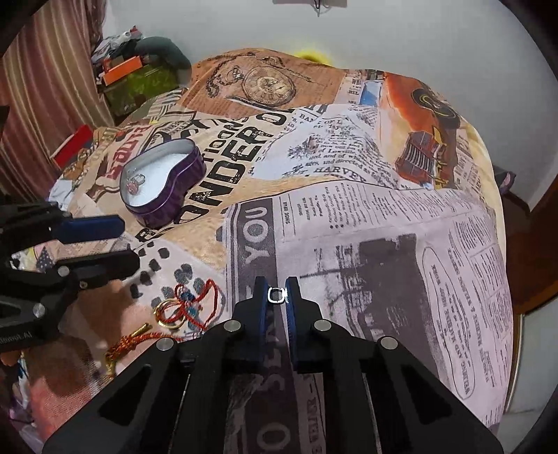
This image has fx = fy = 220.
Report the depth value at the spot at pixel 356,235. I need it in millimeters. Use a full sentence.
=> Relative to the camera, the spot at pixel 356,235 sits at a depth of 140 mm.
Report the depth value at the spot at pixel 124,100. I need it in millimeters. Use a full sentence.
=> The distance between the camera and the spot at pixel 124,100 comes out to 1071 mm.
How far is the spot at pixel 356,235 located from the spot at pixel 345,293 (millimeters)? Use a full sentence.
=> The distance of the spot at pixel 356,235 from the spot at pixel 345,293 is about 42 mm.
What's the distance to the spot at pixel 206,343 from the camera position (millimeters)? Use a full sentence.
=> The depth of the spot at pixel 206,343 is 67 mm.
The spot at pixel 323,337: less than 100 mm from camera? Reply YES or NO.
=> YES
